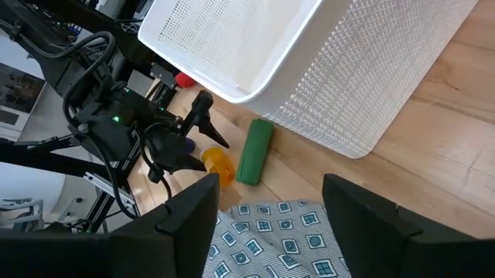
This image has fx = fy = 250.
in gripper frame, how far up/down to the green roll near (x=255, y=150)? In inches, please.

3.9 in down

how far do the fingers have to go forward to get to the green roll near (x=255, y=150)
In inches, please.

10.7 in

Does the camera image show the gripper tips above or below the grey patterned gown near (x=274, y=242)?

above

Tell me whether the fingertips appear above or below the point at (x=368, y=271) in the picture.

above

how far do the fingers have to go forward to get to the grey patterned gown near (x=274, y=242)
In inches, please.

5.2 in

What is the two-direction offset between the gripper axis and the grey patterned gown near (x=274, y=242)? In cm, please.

1.9 cm to the right, 15.4 cm down

